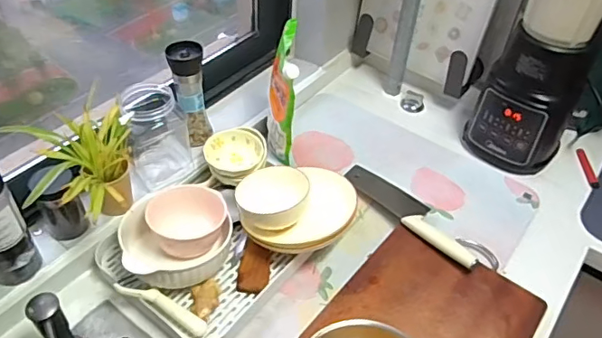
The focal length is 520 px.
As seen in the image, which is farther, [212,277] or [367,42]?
[367,42]

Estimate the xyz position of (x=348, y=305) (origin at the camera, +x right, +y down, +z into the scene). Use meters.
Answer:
(0.066, 0.190, 0.729)

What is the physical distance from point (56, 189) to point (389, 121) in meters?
0.655

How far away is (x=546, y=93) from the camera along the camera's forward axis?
879mm

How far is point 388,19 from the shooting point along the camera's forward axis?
3.610 ft

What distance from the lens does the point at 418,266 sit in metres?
0.788

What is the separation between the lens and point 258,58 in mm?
1140

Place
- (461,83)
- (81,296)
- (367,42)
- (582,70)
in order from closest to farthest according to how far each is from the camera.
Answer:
(81,296) < (582,70) < (461,83) < (367,42)

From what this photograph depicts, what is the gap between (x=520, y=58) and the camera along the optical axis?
0.869 metres

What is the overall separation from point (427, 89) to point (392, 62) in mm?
99

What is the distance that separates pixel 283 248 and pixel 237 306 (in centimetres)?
10.6

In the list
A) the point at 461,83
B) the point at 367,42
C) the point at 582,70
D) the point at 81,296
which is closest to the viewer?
the point at 81,296

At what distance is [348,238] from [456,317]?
20.8 cm

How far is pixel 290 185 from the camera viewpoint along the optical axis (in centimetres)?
78.2

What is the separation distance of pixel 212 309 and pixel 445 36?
69.8 cm

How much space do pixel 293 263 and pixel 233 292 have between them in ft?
0.319

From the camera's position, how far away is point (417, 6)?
996 millimetres

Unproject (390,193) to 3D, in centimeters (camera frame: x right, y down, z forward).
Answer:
(15.5, 4.3, 91.2)

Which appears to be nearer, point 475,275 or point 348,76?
point 475,275

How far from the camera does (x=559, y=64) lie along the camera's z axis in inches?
33.33

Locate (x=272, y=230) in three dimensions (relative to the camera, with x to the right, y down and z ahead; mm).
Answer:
(-42, 92, 766)

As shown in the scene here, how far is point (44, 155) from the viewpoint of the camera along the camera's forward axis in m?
0.705

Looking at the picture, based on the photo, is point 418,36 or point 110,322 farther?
point 418,36
